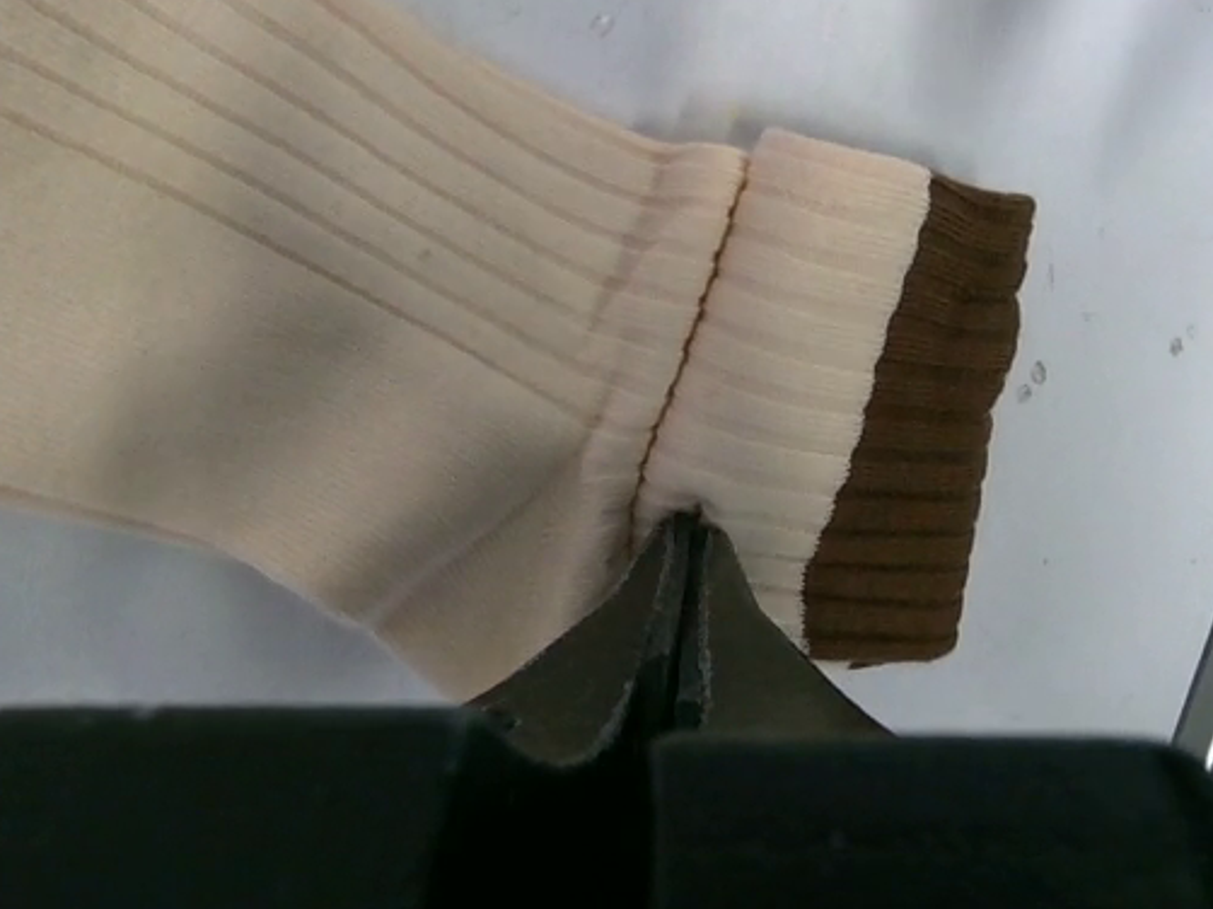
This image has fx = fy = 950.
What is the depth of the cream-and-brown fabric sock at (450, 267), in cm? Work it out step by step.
Physical span ≈ 7.8 cm
Endpoints: (316, 597), (525, 84)
Span in the image = √((525 - 316)² + (597 - 84)²) = 554 px
Distance = focal length · physical span / span in the image = 950 · 7.8 / 554 = 13.4 cm
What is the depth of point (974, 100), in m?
0.168
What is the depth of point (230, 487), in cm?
12.8
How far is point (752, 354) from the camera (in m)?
0.139
